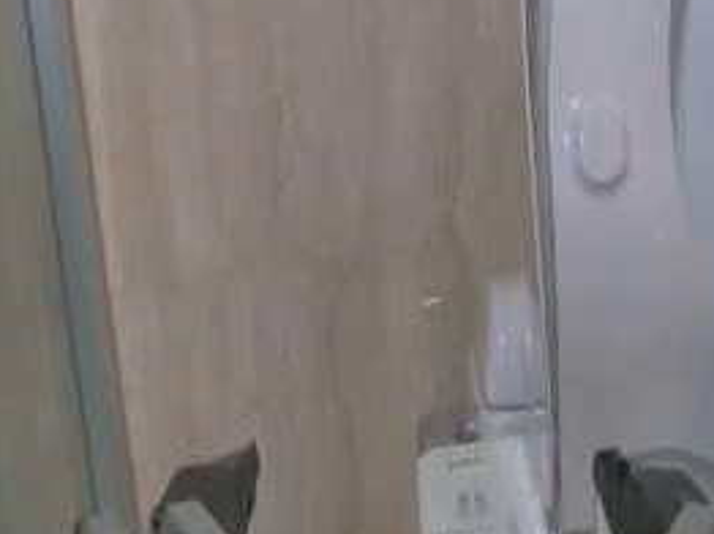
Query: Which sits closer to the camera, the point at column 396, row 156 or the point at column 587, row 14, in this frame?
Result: the point at column 587, row 14
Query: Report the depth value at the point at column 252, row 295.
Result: 90.6 cm
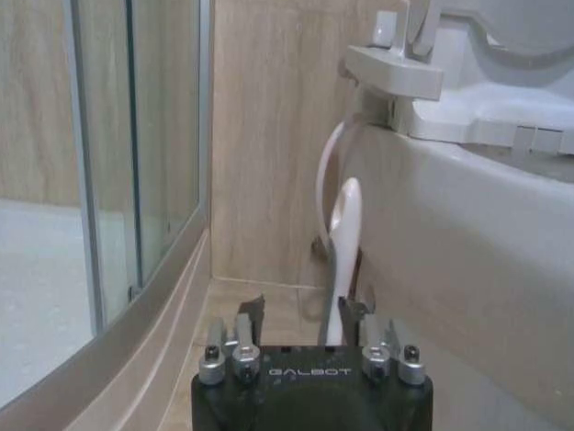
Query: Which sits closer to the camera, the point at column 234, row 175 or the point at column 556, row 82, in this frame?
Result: the point at column 556, row 82
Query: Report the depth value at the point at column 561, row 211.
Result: 26.0 cm
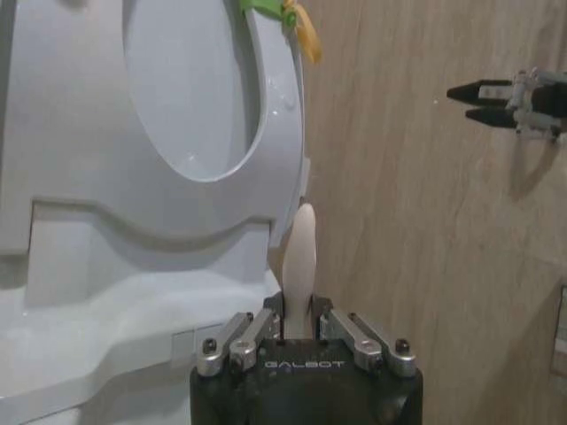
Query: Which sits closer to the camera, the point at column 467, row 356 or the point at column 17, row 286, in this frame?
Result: the point at column 17, row 286
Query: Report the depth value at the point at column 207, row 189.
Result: 37.8 cm
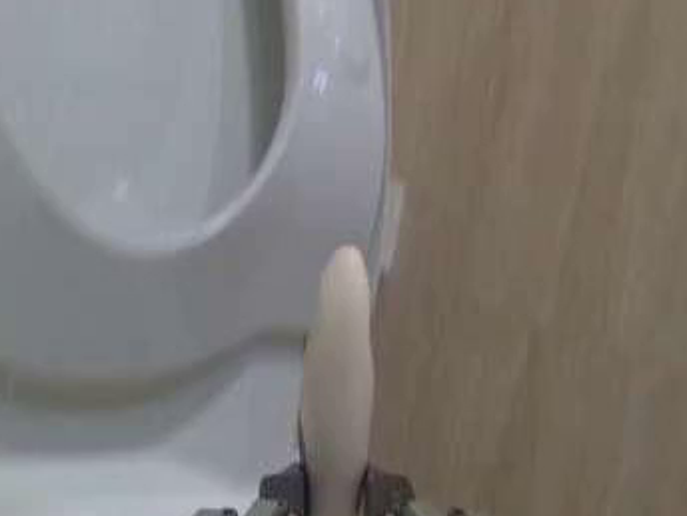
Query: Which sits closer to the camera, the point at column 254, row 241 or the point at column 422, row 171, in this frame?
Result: the point at column 254, row 241
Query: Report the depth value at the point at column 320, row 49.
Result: 42.9 cm
